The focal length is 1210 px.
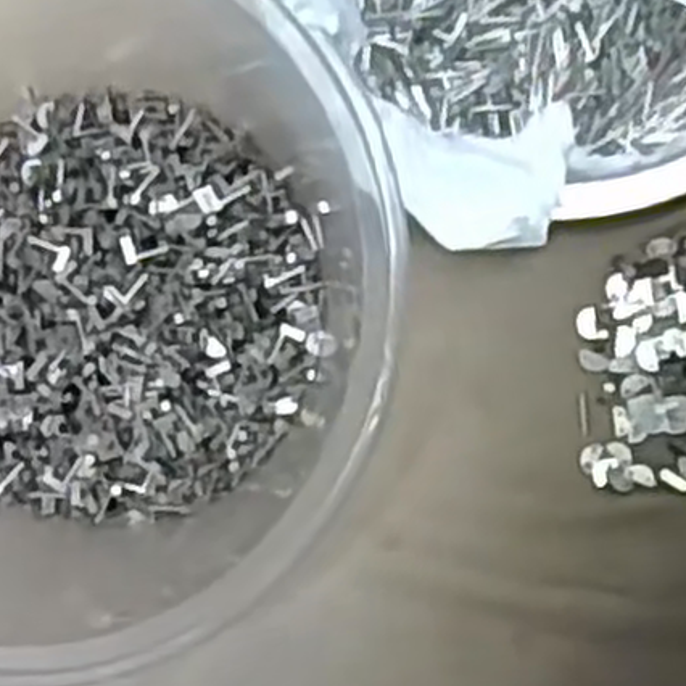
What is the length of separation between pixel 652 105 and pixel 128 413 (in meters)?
0.132

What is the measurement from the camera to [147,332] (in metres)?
0.267

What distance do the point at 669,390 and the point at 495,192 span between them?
57 mm

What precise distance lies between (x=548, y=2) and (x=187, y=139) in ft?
0.275

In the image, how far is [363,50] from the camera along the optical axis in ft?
0.910

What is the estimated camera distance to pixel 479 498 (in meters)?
0.270

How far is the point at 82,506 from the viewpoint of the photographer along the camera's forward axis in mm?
275

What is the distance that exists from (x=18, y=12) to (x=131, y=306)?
0.067 metres

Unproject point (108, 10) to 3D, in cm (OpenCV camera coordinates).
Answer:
(-5.2, -7.4, 26.5)

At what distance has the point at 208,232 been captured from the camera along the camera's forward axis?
270 millimetres

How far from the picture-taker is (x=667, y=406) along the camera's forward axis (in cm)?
26.6

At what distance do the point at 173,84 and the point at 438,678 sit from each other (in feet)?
0.482

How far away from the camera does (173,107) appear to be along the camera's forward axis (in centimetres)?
27.5

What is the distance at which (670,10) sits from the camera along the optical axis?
0.269 metres

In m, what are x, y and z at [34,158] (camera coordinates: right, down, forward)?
(-0.072, -0.043, 0.276)

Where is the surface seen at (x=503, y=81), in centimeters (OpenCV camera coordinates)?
(3.4, -5.8, 27.5)

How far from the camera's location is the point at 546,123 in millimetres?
259
